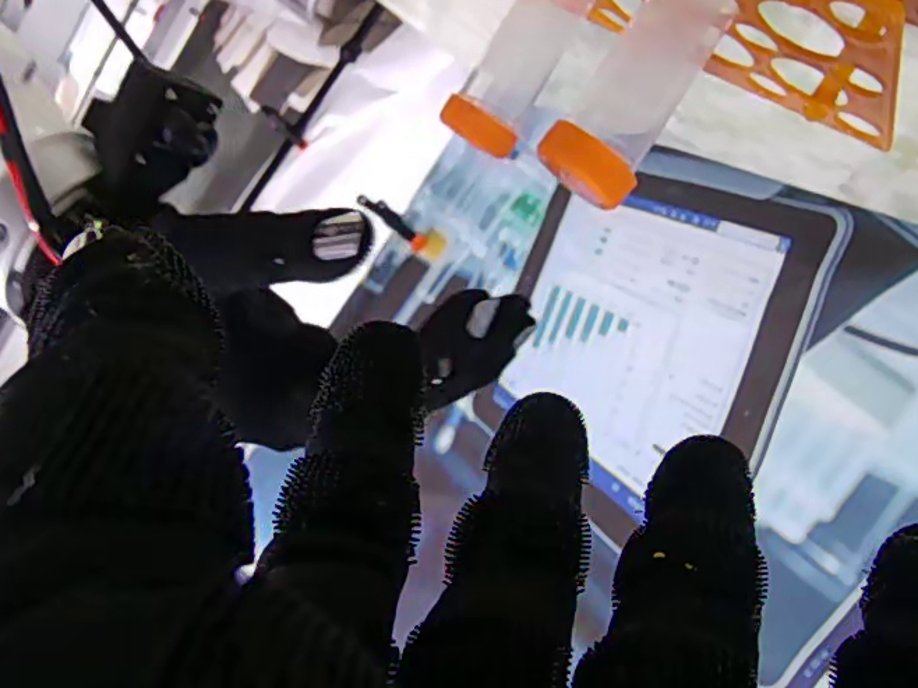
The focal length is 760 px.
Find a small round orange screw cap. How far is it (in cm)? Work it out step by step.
Location: (579, 158)
Edge pixels: (547, 135), (625, 196)
Span in pixels = √((625 − 547)² + (196 − 135)²) = 99 px
Real span ≈ 3.4 cm
Depth = focal length × real span / span in pixels = 760 × 3.4 / 99 = 26.1 cm
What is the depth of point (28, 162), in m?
0.260
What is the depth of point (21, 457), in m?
0.066
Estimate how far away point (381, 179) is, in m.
1.209
